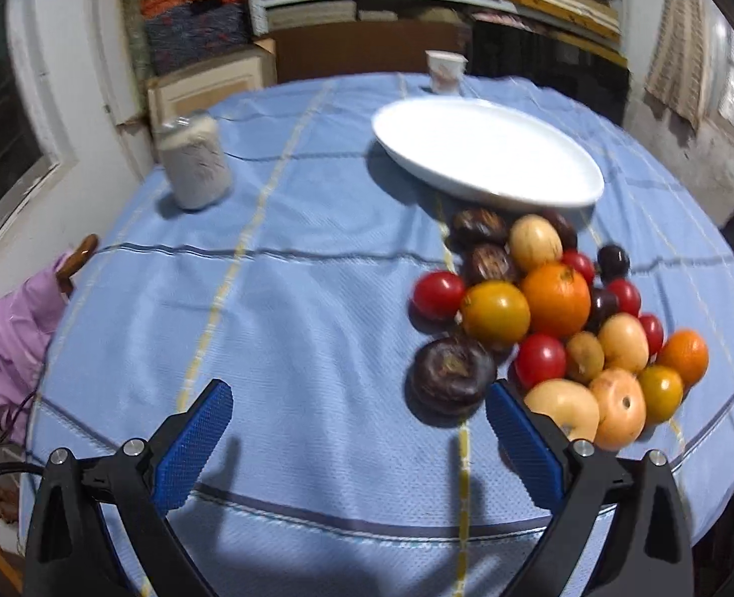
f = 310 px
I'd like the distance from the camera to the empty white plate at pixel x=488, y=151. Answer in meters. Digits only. 0.308
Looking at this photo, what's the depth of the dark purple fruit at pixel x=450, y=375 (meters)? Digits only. 0.136
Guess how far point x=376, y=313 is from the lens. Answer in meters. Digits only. 0.184
